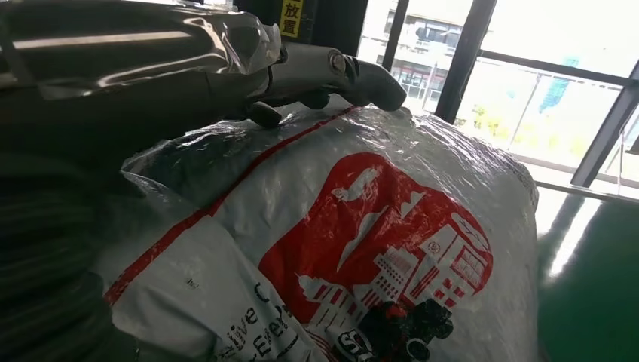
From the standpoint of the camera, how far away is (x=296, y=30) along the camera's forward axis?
356 mm

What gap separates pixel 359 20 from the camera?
1.109 feet

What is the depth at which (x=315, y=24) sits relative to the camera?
1.145 feet
